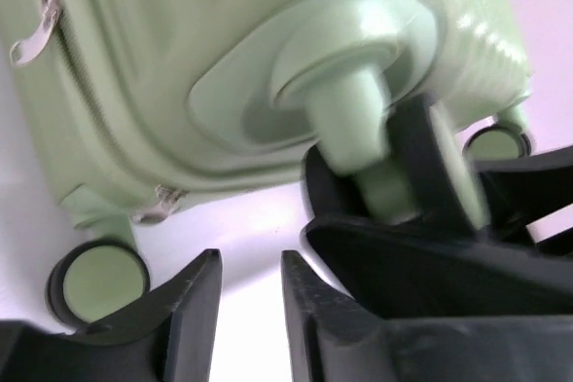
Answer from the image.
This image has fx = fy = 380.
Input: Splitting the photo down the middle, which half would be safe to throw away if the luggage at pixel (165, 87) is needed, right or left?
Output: right
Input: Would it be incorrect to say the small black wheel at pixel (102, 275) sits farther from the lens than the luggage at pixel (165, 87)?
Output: no
